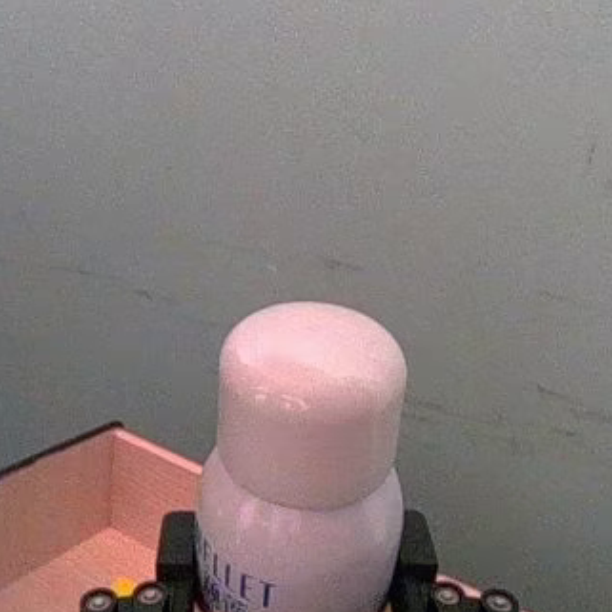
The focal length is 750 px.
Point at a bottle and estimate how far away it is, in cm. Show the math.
Location: (298, 515)
Edge pixels: (199, 501), (401, 507)
Apparent size = sqrt((401 - 199)^2 + (507 - 501)^2) = 202 px
Physical size ≈ 3.8 cm
Distance = focal length * physical size / apparent size = 750 * 3.8 / 202 = 14.1 cm
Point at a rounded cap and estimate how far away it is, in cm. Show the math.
Location: (311, 372)
Edge pixels: (308, 508), (314, 304)
Apparent size = sqrt((314 - 308)^2 + (508 - 304)^2) = 204 px
Physical size ≈ 3.6 cm
Distance = focal length * physical size / apparent size = 750 * 3.6 / 204 = 13.2 cm
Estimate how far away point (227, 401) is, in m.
0.131
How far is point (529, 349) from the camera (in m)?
0.327
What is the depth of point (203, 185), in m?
0.401
